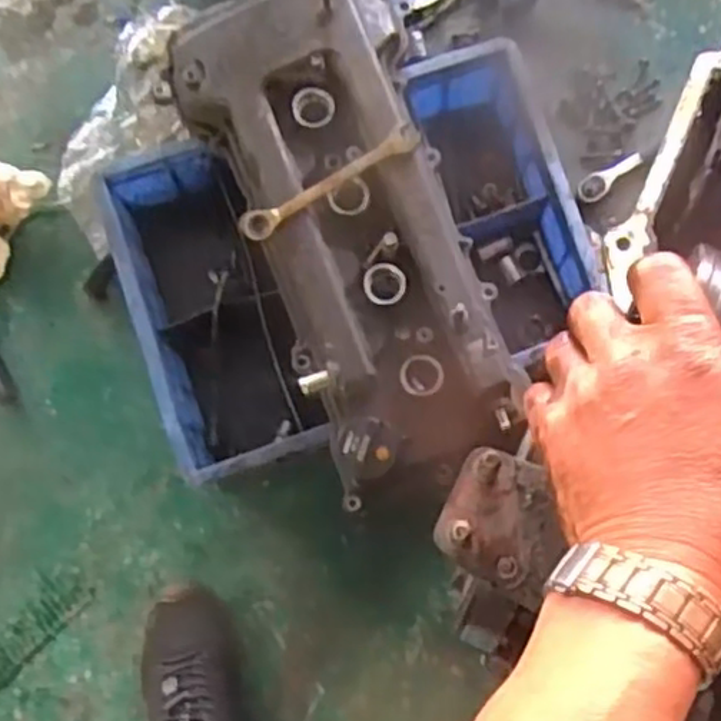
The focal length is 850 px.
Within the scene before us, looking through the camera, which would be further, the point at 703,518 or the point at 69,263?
the point at 69,263

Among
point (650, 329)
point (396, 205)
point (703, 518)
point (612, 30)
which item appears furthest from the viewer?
point (612, 30)

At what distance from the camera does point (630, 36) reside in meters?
0.94

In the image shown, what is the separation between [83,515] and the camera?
2.942 ft

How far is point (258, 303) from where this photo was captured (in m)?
0.85

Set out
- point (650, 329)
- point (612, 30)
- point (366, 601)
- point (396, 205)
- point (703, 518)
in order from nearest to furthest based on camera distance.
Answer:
1. point (703, 518)
2. point (650, 329)
3. point (396, 205)
4. point (366, 601)
5. point (612, 30)

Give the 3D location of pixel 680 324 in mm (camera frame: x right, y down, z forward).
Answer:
(109, -12, 282)

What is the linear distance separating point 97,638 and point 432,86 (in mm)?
655

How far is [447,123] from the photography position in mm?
903

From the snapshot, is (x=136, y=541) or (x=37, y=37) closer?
(x=136, y=541)

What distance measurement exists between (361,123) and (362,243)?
10.6 centimetres

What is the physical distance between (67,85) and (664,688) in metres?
0.96

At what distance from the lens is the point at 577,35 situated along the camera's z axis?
36.74 inches

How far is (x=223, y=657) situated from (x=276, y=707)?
0.07 m

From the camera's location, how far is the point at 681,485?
261 millimetres

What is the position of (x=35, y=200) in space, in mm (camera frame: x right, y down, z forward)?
(-336, -161, 953)

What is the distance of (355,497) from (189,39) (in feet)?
1.42

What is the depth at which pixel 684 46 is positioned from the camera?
0.94 meters

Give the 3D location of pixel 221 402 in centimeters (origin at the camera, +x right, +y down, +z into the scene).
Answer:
(-14.0, 4.6, 88.3)

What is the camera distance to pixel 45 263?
3.148ft

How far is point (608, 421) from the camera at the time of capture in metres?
0.28

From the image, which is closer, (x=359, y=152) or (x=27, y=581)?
(x=359, y=152)

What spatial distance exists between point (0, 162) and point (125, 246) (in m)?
0.21
